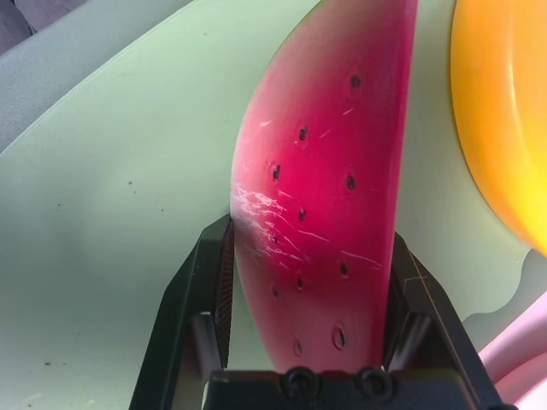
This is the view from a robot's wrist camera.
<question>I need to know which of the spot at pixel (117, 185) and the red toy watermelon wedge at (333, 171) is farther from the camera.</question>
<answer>The spot at pixel (117, 185).</answer>
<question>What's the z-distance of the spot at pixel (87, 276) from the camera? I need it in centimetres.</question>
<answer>12.9 cm.</answer>
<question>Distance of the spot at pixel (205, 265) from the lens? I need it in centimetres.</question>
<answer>9.5 cm.</answer>
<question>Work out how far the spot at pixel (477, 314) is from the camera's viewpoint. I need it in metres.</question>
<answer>0.168 m.</answer>
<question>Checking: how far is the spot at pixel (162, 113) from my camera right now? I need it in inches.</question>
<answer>5.0 in.</answer>
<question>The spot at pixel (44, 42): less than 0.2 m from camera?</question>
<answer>Yes.</answer>
